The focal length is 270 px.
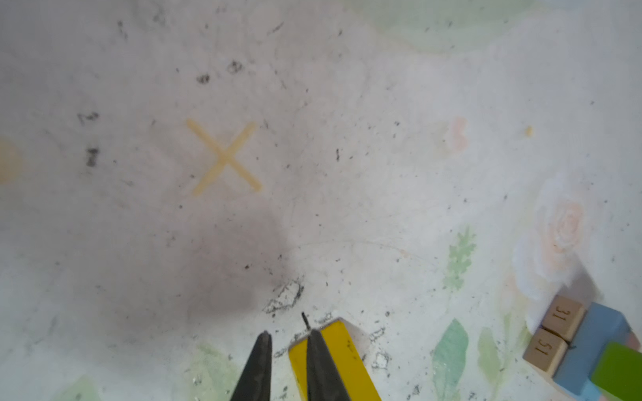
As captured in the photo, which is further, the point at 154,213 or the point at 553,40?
the point at 553,40

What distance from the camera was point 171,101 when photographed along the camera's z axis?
81 millimetres

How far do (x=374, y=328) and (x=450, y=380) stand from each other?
0.08 meters

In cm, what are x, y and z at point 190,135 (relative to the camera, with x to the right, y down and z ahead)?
(-4.4, -2.1, 8.6)

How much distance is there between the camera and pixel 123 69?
74mm

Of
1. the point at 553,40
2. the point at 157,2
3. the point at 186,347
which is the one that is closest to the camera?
the point at 157,2

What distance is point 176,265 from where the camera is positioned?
9.0 centimetres

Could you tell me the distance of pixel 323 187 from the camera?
113 millimetres

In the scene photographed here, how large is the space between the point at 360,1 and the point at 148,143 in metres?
0.10

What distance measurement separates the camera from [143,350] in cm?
8.9

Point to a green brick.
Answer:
[639,383]

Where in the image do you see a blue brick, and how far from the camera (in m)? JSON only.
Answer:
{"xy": [593, 347], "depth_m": 0.199}

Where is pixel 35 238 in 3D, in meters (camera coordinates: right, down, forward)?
(-0.085, 0.011, 0.070)

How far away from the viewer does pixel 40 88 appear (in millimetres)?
66

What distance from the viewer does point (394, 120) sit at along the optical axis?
0.411 ft

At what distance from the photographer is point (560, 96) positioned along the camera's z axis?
0.18 metres

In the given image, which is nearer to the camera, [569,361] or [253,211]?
[253,211]

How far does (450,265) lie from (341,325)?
74mm

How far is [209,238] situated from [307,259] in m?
0.04
